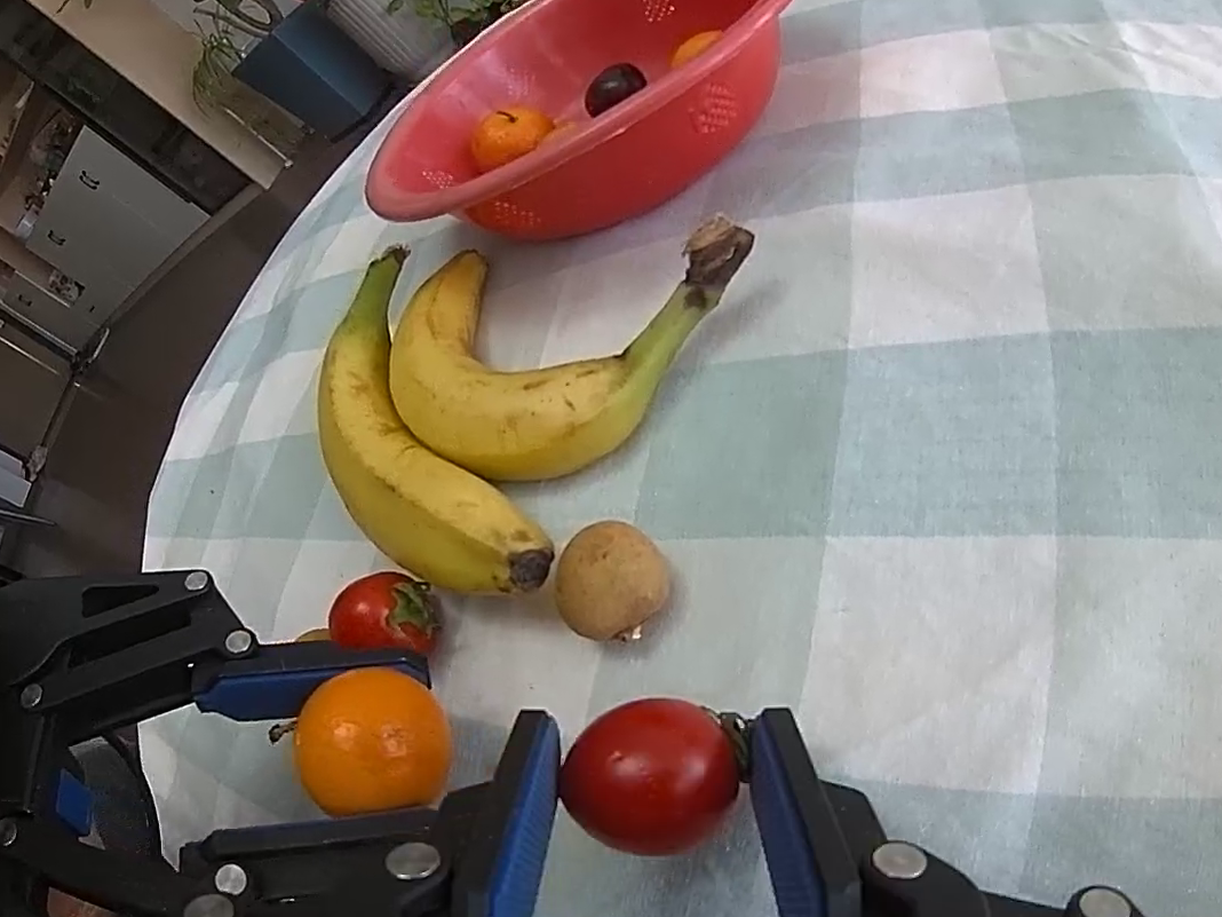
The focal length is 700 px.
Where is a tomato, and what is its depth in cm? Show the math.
Position in the image: (651, 772)
Endpoints: (596, 719), (710, 833)
Apparent span = √((710 − 596)² + (833 − 719)²) = 161 px
Actual span ≈ 2.7 cm
Distance = focal length × actual span ÷ apparent span = 700 × 2.7 ÷ 161 = 11.7 cm
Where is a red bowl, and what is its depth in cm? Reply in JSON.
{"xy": [633, 7], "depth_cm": 26.4}
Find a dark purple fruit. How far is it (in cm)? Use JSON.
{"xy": [620, 80], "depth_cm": 25.4}
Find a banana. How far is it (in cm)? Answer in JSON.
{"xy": [549, 421], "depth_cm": 18.6}
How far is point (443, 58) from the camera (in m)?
1.854
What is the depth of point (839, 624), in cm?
14.9
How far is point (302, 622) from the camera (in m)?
0.249
